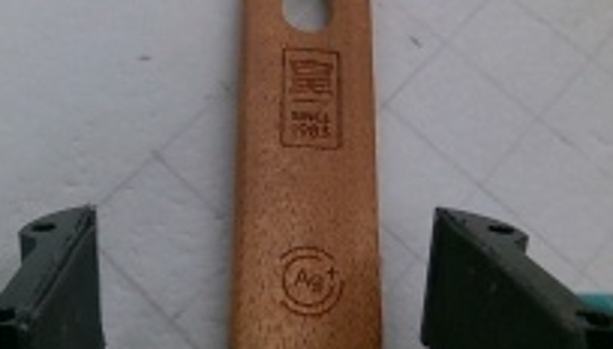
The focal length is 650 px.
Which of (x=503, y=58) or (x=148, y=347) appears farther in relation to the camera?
(x=503, y=58)

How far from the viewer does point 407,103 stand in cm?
13.5

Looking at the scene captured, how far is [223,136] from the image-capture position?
12.5 cm

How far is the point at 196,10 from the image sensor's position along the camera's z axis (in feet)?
0.44

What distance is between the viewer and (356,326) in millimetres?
107

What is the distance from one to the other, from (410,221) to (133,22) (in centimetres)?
6.7

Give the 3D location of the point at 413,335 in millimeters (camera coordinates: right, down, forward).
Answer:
(18, 29, 118)

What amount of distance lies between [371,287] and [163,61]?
0.06 m

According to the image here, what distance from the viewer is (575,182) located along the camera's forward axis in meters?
0.14

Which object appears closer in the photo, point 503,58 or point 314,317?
point 314,317

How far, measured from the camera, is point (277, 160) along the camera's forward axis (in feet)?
0.38

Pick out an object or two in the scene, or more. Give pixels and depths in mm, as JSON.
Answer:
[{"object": "wooden spatula", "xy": [308, 272], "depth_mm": 109}]

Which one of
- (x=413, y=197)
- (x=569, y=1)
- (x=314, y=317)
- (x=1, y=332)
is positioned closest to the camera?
(x=1, y=332)

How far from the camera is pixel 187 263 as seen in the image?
4.50 inches

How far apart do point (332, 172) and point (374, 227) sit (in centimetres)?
1.2

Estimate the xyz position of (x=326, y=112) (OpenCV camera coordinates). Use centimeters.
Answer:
(0.3, -1.1, 12.1)

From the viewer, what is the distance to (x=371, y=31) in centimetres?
13.1
